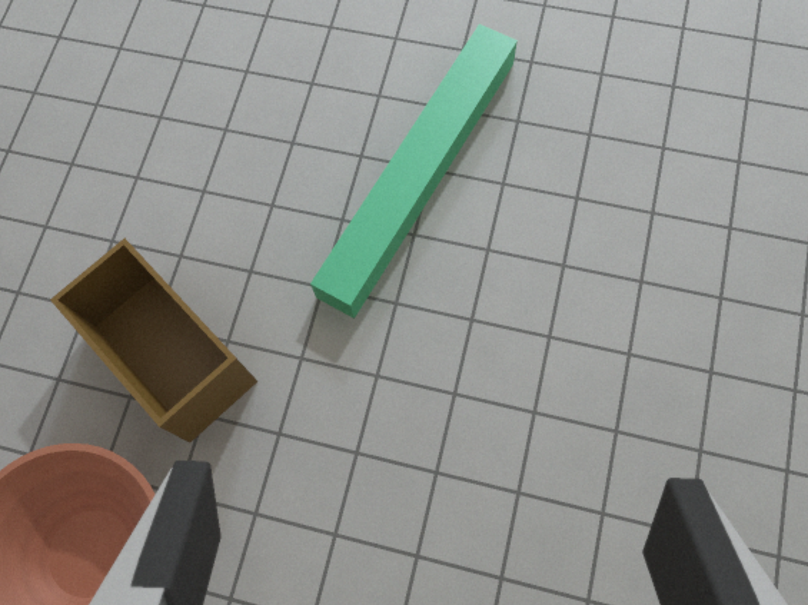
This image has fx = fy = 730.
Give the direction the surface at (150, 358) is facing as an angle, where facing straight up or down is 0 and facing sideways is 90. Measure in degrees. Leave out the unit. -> 0
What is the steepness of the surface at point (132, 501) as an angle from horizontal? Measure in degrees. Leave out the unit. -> 51
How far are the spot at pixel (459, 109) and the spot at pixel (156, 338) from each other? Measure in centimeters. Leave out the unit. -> 17.0
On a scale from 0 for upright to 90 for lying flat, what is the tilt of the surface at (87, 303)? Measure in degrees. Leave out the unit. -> 0
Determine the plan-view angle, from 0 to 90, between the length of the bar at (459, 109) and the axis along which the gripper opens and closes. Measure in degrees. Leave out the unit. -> 61
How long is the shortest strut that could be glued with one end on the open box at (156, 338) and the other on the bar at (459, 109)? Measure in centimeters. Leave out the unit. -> 4.4
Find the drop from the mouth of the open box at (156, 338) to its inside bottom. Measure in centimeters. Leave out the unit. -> 3.5
